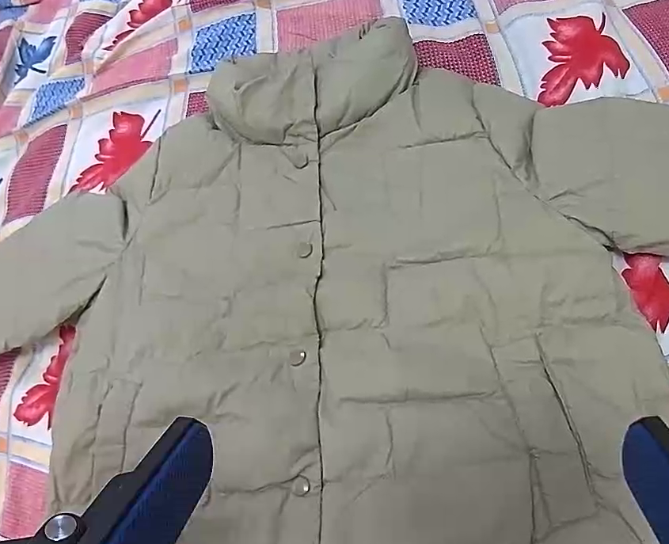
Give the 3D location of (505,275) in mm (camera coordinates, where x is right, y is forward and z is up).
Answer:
(135, 370, -2)

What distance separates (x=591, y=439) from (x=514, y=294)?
0.13 metres

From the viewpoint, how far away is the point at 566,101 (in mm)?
446

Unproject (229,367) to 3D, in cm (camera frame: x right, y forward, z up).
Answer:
(-8.9, 39.6, -7.8)

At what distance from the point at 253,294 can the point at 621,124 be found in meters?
0.37

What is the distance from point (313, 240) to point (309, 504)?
228 millimetres

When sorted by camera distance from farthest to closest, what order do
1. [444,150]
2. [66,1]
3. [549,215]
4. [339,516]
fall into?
[66,1] → [444,150] → [549,215] → [339,516]

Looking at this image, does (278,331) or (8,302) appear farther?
(8,302)

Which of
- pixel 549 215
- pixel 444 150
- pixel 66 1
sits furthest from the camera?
pixel 66 1

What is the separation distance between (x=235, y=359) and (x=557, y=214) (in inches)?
11.62

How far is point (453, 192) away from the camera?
1.372 ft

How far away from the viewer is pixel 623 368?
0.31 m

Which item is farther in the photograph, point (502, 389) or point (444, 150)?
point (444, 150)

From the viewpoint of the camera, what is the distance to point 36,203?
0.58 meters

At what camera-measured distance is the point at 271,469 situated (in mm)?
344

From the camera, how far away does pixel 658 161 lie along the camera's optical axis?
0.35m

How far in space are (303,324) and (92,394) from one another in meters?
0.23

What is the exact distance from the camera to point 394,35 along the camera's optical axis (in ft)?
1.51

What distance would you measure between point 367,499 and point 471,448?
82 mm

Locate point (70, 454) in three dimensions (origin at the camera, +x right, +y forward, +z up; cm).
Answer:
(-26.2, 39.9, -17.0)

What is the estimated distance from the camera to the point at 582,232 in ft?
1.18

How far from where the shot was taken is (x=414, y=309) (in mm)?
384

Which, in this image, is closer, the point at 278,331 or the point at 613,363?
the point at 613,363
